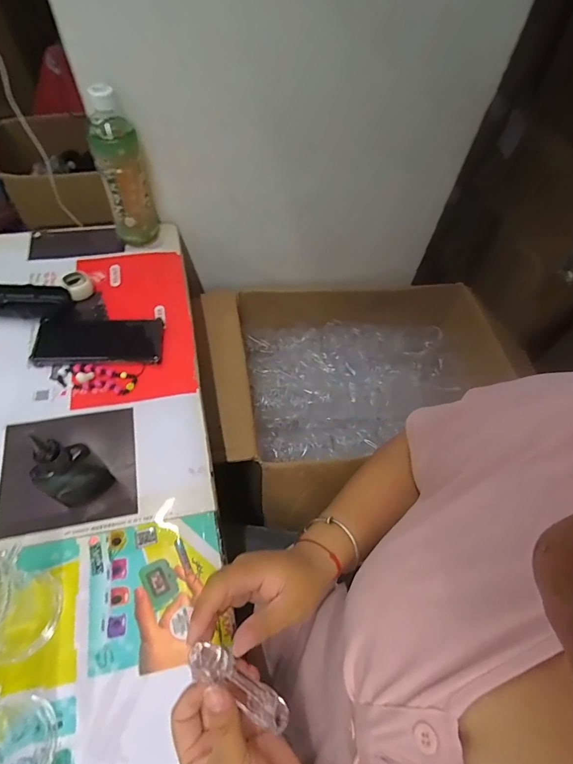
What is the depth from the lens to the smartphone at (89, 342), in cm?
54.5
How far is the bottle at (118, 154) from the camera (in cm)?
57.5
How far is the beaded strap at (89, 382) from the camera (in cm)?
51.6
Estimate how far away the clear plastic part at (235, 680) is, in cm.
28.2
